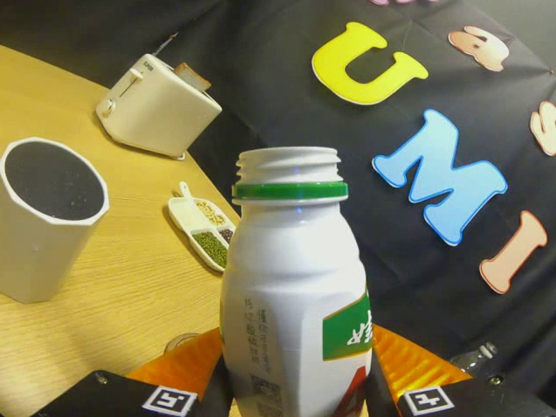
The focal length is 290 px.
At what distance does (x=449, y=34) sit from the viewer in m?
0.591

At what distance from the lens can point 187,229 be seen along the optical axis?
1.269 ft

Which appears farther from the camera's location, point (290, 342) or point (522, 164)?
point (522, 164)

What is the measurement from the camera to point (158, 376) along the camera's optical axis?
8.4 centimetres

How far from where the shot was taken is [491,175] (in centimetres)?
59.4

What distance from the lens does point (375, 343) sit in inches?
4.28

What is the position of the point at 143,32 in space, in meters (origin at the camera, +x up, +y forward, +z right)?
(0.630, 0.659, -0.438)

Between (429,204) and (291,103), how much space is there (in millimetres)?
460

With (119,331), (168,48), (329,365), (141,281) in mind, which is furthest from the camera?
(168,48)

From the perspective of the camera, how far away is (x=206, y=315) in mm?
278

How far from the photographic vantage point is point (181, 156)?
0.606m

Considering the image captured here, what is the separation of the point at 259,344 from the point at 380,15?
3.174ft

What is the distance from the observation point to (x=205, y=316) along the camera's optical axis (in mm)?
276

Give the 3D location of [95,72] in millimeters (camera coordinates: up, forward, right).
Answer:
(478, 654, -576)

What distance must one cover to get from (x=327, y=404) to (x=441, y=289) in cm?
70.1

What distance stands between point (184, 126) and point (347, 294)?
50.7 centimetres

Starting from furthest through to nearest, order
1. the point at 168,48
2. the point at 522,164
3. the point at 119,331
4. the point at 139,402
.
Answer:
the point at 168,48 → the point at 522,164 → the point at 119,331 → the point at 139,402

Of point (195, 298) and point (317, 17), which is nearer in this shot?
point (195, 298)

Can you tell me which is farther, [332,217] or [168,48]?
[168,48]

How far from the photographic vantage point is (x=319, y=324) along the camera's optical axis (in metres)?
0.080

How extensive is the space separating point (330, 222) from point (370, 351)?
61 millimetres

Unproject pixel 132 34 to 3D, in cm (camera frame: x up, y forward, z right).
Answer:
(61.0, 63.3, -46.3)

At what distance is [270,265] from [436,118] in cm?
73.3
